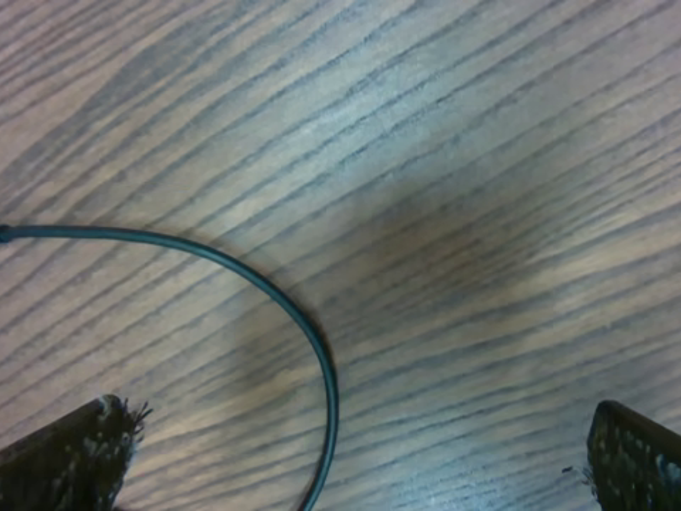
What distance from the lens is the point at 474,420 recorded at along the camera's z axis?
6.15 inches

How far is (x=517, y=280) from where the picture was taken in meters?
0.15

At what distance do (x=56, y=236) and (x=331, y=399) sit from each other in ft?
0.37

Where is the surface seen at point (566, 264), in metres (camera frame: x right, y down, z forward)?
(0.074, 0.003, 0.145)

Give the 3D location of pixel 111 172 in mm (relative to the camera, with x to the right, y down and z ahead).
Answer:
(-79, -29, 164)

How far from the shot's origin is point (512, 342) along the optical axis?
151 millimetres

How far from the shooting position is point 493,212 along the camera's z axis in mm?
147

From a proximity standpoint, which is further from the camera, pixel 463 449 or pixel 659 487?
pixel 463 449

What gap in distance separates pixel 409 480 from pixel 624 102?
145mm

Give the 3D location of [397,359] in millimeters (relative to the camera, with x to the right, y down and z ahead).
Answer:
(20, 36, 157)

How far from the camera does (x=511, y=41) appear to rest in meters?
0.14

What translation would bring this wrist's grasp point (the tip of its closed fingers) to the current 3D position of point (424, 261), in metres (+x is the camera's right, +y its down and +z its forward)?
(0.023, -0.032, 0.057)

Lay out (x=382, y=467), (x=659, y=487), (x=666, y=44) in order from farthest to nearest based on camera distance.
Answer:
(x=382, y=467) → (x=666, y=44) → (x=659, y=487)

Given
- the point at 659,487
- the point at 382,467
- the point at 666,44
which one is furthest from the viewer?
the point at 382,467

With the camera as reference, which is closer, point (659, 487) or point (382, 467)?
point (659, 487)

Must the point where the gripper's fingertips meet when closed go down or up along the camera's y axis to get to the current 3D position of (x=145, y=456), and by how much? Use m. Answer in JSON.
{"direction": "down", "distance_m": 0.041}

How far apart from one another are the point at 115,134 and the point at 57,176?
1.06 inches

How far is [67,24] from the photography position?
16.0 centimetres

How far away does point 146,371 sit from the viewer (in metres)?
0.17

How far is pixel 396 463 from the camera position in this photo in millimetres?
162

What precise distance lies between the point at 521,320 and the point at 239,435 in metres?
0.11

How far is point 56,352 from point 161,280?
51mm

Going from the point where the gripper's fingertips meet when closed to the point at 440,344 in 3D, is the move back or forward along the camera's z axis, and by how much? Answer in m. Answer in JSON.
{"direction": "forward", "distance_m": 0.060}

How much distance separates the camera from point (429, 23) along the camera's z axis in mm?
142

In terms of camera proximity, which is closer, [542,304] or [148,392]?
[542,304]

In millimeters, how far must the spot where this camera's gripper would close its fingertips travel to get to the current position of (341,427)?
74

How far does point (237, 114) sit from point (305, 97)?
0.02 meters
